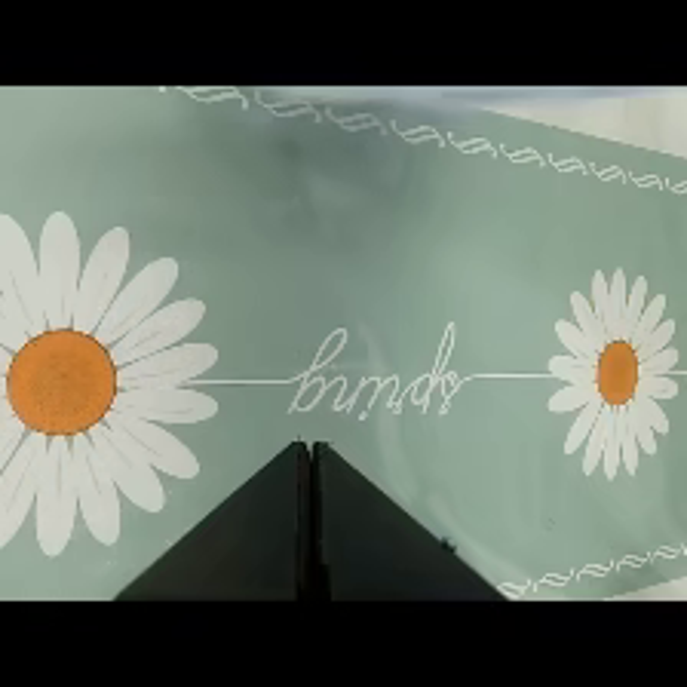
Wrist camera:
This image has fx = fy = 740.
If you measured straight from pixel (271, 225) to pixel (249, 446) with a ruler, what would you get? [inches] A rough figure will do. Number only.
4
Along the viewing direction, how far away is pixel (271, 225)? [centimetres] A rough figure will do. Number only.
31
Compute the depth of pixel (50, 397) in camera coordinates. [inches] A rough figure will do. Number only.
10
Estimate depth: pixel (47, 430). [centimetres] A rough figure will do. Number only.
26
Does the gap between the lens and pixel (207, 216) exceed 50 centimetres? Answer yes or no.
no
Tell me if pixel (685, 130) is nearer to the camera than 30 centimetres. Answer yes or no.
no
